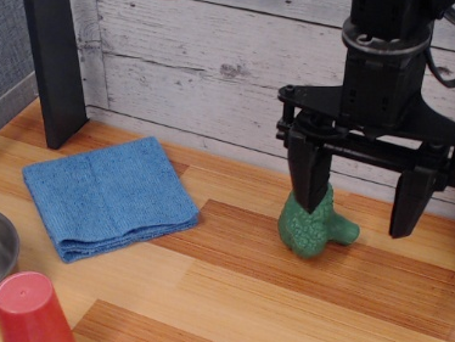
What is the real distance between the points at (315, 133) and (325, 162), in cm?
2.9
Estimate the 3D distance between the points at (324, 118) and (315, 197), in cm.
4.6
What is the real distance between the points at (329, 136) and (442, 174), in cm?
6.1
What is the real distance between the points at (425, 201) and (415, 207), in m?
0.006
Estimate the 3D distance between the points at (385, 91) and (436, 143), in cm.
3.6
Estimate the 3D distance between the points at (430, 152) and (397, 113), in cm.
2.7
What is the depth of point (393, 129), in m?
0.362
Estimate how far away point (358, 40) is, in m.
0.334
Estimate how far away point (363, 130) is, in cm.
36.6
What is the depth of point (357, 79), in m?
0.353
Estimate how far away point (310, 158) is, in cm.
39.3
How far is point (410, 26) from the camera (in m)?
0.327
